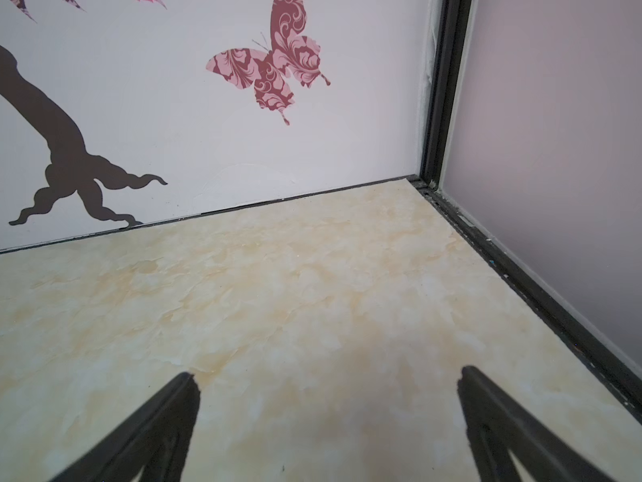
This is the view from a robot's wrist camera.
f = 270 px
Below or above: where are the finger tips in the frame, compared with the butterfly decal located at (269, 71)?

below

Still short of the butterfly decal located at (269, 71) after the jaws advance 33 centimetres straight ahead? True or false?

true

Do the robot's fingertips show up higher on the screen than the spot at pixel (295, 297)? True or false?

false

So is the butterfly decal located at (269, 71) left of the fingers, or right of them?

left

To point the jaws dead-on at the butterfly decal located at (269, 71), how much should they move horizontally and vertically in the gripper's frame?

9.5 centimetres to the left, 10.8 centimetres up

